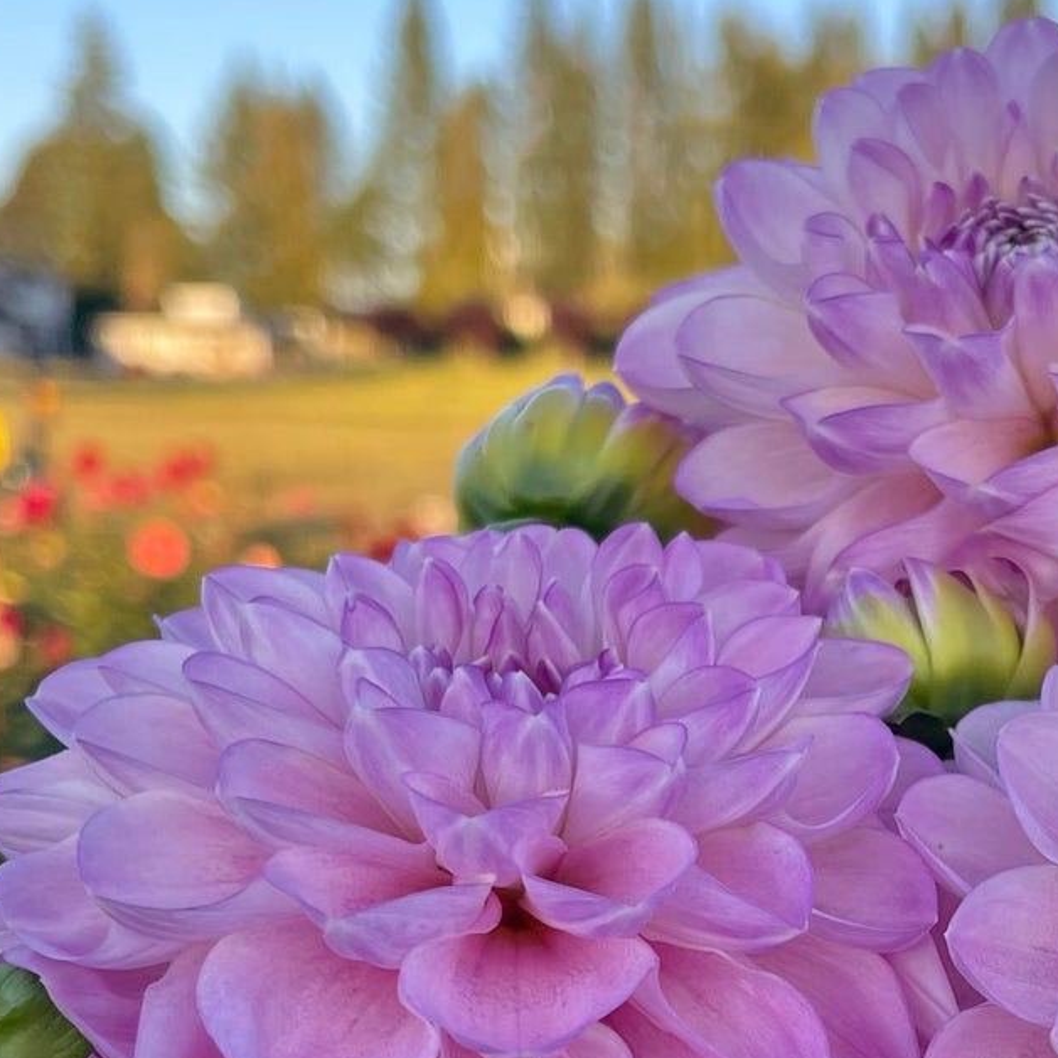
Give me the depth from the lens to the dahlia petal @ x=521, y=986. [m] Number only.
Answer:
0.253
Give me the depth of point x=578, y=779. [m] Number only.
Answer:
0.258
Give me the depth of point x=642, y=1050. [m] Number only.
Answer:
0.264
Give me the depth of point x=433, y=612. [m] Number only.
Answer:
0.285
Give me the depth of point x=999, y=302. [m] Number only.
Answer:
0.307
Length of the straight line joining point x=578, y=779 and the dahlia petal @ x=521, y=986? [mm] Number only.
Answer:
21
